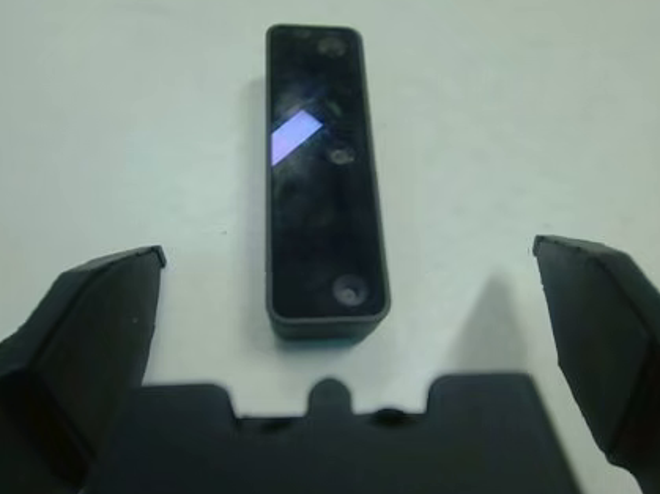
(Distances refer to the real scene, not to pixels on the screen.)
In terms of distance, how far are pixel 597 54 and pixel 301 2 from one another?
4.48 inches

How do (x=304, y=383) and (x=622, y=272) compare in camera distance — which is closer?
(x=622, y=272)

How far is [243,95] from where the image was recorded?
6.00 inches

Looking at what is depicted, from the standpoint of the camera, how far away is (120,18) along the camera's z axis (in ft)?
0.53

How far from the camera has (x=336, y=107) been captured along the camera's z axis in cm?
12.6

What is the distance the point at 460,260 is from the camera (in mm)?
132

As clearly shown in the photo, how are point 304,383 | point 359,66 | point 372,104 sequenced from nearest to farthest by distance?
point 304,383 < point 359,66 < point 372,104

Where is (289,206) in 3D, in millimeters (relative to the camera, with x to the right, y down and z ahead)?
(-10, -9, 111)

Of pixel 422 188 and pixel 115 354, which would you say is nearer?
pixel 115 354

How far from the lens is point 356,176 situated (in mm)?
117

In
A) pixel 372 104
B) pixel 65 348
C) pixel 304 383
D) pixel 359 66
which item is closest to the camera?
pixel 65 348

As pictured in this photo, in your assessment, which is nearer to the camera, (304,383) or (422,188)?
(304,383)

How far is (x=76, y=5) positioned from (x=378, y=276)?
5.59 inches

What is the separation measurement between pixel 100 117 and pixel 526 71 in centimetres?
14.4

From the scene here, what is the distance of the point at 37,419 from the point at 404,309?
0.274 ft

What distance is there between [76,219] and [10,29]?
0.08 metres

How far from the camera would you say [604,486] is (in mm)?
106

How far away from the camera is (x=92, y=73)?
0.493 feet

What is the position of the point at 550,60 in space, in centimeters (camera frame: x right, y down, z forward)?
(8.2, -6.9, 17.5)

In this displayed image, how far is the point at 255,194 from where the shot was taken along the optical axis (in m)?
0.14

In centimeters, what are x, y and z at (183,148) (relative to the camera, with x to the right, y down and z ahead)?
(-4.3, -2.9, 14.0)

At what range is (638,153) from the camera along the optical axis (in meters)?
0.16

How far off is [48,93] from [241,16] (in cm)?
6.8
